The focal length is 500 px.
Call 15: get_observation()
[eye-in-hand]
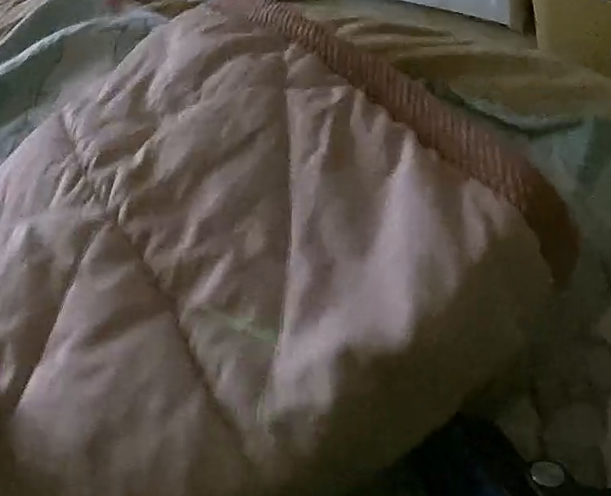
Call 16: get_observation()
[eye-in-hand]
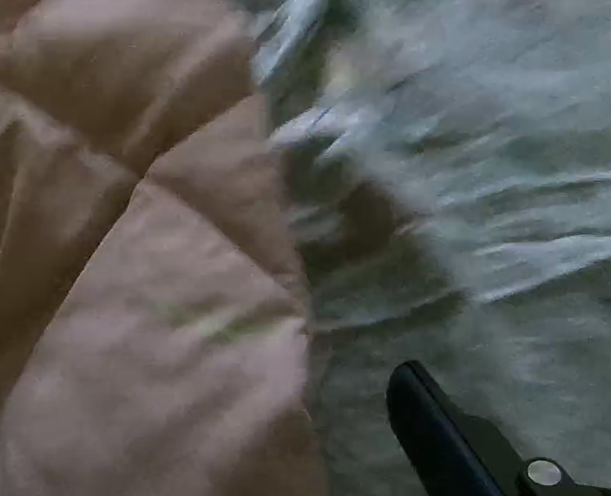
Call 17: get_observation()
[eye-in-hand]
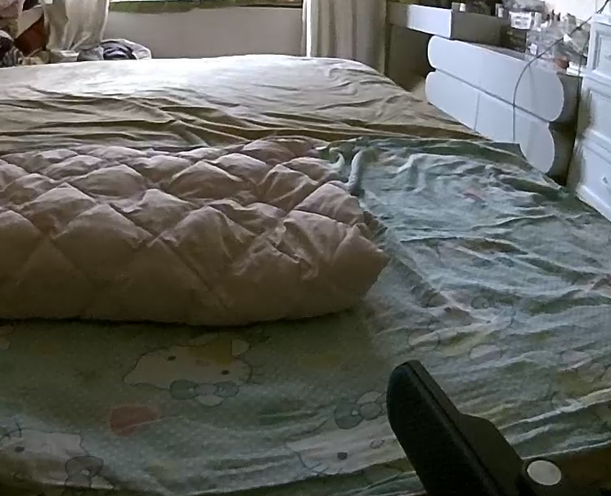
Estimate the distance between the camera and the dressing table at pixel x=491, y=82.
190.4 cm.
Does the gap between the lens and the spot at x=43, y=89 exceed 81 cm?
Yes.
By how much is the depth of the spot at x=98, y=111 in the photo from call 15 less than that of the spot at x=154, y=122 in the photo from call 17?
86.6 cm.
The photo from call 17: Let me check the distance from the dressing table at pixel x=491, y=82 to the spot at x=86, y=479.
204.6 cm.
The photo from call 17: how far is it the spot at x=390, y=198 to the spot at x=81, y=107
84.1 cm.
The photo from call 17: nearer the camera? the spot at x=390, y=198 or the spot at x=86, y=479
The spot at x=86, y=479.
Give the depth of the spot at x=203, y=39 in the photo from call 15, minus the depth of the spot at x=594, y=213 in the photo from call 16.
-3.9 cm.
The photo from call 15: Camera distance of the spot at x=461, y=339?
8.1 cm.
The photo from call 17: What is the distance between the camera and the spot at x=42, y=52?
222.6 cm.
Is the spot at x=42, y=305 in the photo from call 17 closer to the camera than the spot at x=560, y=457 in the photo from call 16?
No.
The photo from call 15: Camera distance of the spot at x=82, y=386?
8.4 cm.
